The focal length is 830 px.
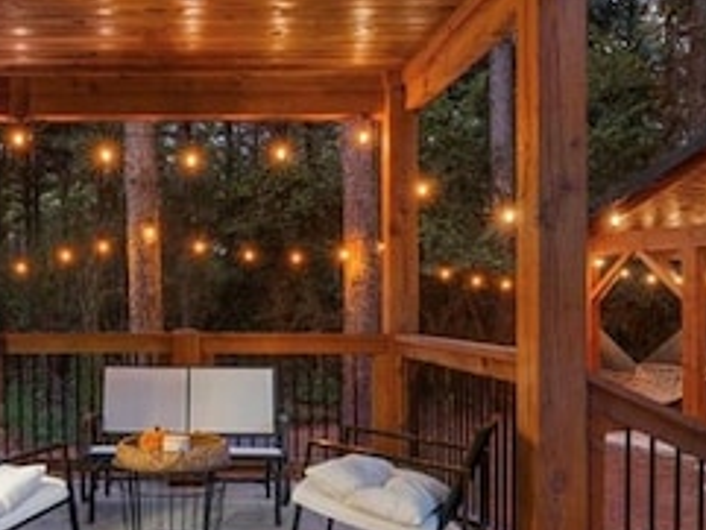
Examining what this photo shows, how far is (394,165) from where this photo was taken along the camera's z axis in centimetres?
579

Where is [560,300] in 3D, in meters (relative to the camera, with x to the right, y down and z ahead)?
(0.78, 0.16, 3.52)

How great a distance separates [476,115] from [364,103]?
8213 millimetres

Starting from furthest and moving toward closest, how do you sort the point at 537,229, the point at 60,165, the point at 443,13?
the point at 60,165 > the point at 443,13 > the point at 537,229

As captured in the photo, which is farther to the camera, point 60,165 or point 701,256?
point 60,165

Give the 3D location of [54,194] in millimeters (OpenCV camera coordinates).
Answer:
(-4888, -1145, 13055)

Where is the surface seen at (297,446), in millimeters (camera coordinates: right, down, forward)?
(-529, 1641, 7413)

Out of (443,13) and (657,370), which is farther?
(657,370)

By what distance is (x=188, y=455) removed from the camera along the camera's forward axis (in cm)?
373

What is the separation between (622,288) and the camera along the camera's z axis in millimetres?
13681

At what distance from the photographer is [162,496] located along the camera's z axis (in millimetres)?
5096

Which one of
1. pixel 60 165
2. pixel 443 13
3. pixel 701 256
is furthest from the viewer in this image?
pixel 60 165

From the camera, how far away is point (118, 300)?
12.2m

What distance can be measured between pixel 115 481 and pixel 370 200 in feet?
12.7

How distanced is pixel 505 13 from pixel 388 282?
2.05 metres

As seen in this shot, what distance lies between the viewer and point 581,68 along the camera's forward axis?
3608 mm

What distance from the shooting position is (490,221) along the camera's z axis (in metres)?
13.0

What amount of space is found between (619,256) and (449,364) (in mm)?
6397

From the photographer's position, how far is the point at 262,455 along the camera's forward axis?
4.57 m

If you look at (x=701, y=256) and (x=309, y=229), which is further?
(x=309, y=229)

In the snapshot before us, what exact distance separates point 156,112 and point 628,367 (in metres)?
7.55

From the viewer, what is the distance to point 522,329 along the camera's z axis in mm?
3642

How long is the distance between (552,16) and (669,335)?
11020 mm
